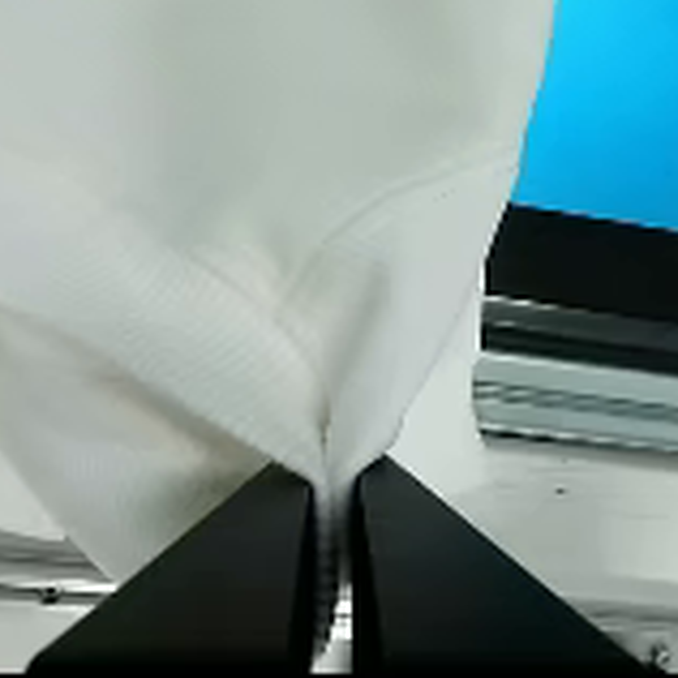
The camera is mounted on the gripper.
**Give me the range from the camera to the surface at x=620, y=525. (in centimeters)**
approximately 48.0 cm

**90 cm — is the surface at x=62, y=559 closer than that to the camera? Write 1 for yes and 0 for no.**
1

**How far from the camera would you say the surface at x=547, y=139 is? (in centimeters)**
approximately 40.2 cm

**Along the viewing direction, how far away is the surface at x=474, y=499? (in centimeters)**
approximately 46.6 cm

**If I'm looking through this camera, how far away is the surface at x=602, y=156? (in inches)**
approximately 16.1 in

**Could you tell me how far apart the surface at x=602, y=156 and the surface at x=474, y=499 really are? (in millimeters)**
approximately 168 mm

